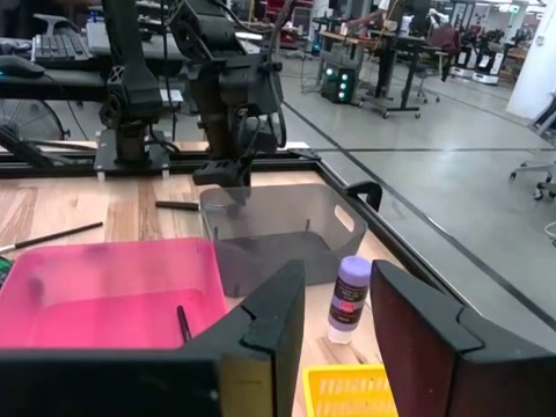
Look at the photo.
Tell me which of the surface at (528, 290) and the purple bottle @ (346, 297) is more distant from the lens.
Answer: The surface at (528, 290) is further away.
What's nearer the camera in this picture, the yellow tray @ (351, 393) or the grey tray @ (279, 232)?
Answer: It looks like the yellow tray is nearer.
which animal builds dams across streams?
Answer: Beavers build dams across streams.
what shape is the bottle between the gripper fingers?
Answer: Roughly a cylinder
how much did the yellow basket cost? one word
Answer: Unknown
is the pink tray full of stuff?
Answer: No, it's mostly empty
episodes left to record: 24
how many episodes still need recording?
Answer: 24 episodes
